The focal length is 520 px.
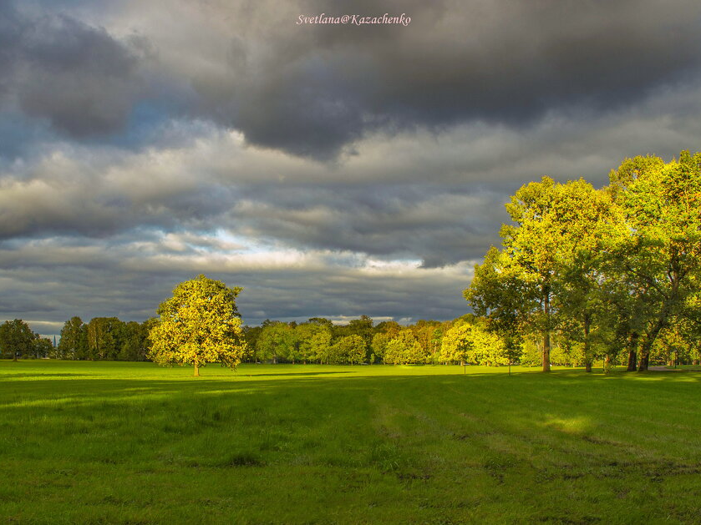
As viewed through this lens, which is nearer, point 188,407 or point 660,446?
point 660,446

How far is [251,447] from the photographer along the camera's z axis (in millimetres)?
14911

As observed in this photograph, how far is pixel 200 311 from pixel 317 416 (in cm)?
5199

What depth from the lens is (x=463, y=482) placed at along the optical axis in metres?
11.4

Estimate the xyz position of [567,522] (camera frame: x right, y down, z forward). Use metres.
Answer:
(3.59, 4.33, 8.78)

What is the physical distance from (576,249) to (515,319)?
967 cm

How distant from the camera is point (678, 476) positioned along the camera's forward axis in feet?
39.7

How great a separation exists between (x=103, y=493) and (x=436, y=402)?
20.6 m

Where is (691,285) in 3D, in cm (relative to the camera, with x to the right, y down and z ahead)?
(3021, 209, 4753)

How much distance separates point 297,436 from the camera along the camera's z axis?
16.9m

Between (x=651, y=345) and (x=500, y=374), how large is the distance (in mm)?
17926

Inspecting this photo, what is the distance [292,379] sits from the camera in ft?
179

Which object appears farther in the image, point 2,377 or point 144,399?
point 2,377

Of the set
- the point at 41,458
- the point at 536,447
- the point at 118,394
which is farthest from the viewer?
the point at 118,394

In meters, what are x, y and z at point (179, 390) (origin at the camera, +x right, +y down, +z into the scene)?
(-10.57, 7.86, 31.23)

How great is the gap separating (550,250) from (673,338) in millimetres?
21268

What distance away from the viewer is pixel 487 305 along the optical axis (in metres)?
57.5

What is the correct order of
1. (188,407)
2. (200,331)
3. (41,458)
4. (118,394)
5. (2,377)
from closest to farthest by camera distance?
(41,458) < (188,407) < (118,394) < (2,377) < (200,331)

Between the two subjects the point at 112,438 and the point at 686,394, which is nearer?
the point at 112,438

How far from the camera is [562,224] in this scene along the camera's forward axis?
57621mm

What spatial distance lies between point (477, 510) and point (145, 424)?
40.6ft

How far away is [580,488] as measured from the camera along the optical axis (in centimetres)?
1092

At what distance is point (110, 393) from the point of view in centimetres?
2690
